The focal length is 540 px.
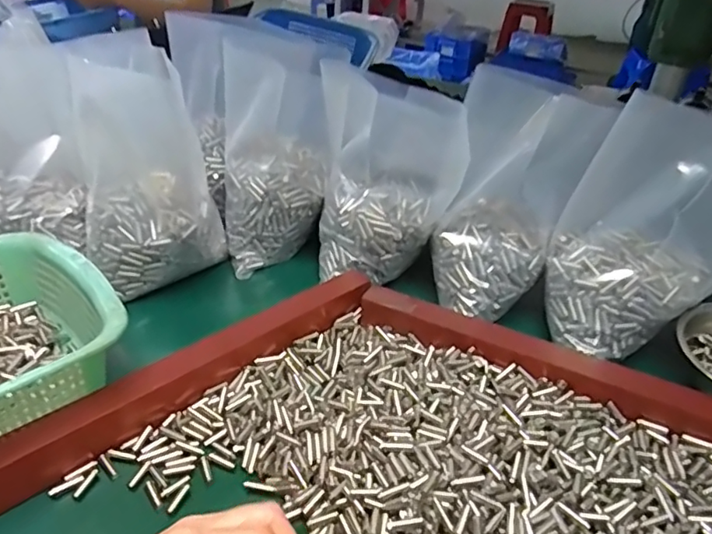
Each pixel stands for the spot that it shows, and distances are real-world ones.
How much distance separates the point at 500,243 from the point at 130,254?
34.4 centimetres

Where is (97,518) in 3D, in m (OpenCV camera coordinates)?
(-0.168, 0.163, 0.351)

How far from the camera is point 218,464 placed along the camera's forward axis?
1.251 feet

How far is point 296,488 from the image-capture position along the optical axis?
1.187 ft

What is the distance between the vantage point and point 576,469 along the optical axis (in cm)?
37.0

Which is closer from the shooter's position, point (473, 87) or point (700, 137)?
point (700, 137)

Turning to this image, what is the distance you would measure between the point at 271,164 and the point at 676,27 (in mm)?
398

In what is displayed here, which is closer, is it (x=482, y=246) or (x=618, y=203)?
(x=618, y=203)

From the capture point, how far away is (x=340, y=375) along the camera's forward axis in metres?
0.447

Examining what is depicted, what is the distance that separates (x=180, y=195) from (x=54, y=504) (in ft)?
0.978

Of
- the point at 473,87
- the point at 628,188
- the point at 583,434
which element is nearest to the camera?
the point at 583,434

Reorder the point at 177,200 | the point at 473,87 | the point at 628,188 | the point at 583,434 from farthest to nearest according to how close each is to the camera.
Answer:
1. the point at 177,200
2. the point at 473,87
3. the point at 628,188
4. the point at 583,434

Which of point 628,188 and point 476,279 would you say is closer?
point 628,188

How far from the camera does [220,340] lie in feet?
1.424

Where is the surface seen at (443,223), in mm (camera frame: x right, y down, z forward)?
(85, -42, 525)

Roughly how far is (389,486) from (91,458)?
20.8cm

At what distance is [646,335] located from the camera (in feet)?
1.529

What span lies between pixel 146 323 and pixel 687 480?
1.551 ft

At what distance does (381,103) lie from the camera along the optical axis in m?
0.532

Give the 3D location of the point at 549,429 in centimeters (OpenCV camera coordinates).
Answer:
(13.8, 11.6, 39.0)

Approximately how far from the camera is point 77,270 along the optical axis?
0.441m

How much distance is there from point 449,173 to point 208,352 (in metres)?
0.259

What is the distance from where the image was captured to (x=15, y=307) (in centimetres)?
48.9
